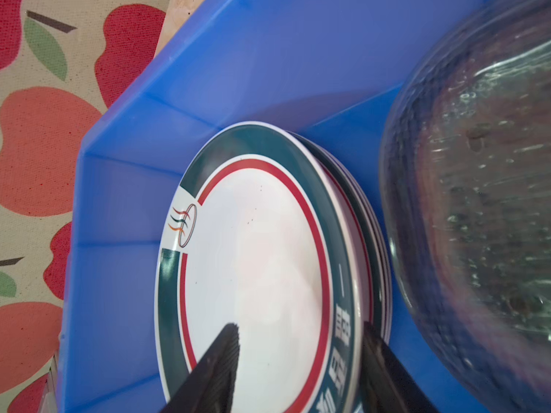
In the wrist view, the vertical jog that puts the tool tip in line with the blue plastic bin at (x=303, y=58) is 9.0 cm up.
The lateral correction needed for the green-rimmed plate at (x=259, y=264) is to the left.
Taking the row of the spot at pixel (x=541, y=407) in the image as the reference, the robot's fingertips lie above it.
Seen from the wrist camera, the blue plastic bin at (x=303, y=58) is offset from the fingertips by 0.5 cm right.
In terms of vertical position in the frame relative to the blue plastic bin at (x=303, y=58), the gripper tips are further down.
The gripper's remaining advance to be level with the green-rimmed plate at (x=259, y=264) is 6.0 cm.
